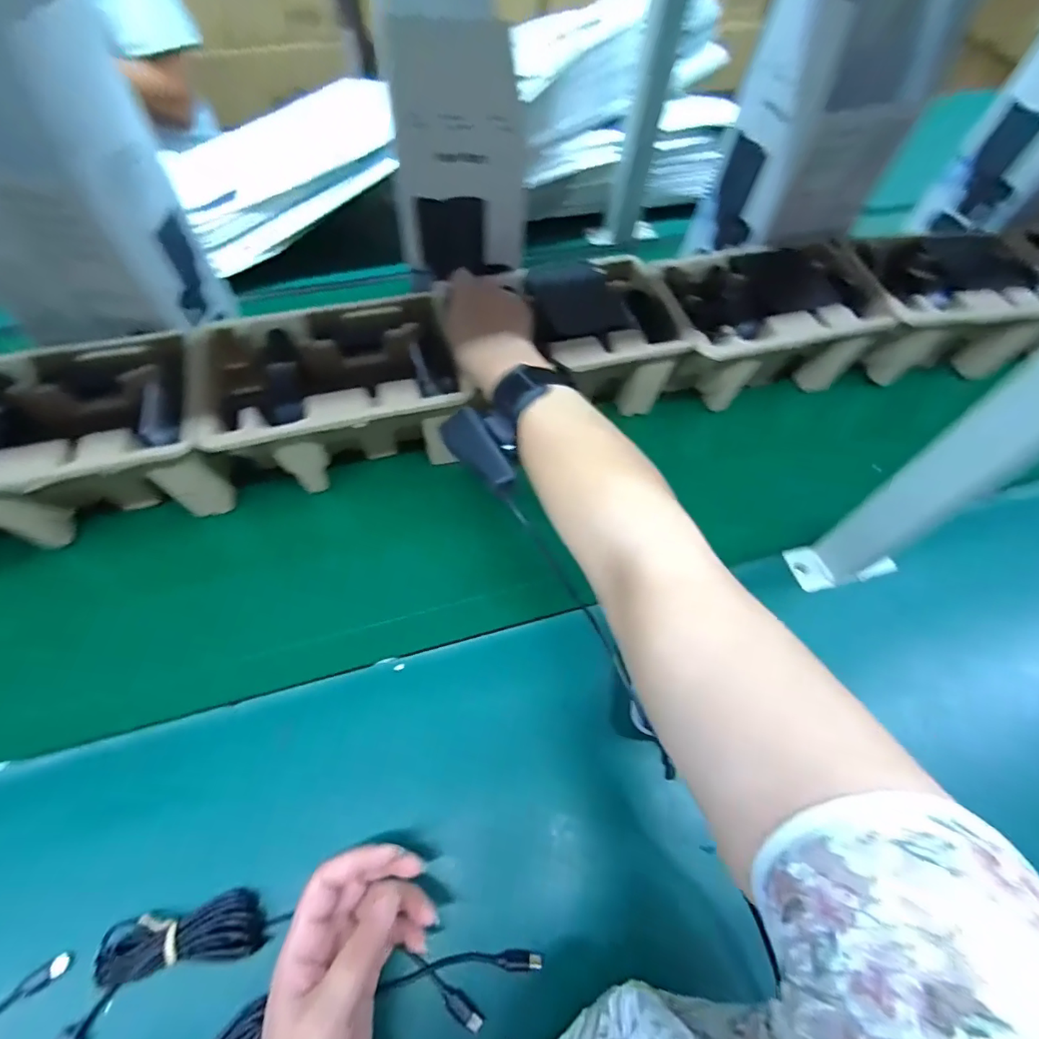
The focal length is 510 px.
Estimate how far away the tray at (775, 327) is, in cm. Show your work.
Endpoints: (684, 360), (891, 327)
Real size ≈ 23.7 cm
Size in the image = √((891 - 684)² + (360 - 327)²) = 210 px
Depth = focal length × real size / size in the image = 510 × 23.7 / 210 = 57.6 cm
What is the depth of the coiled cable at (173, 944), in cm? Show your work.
Endpoints: (64, 1033), (289, 917)
Real size ≈ 15.7 cm
Size in the image = √((289 - 64)² + (1033 - 917)²) = 253 px
Depth = focal length × real size / size in the image = 510 × 15.7 / 253 = 31.6 cm
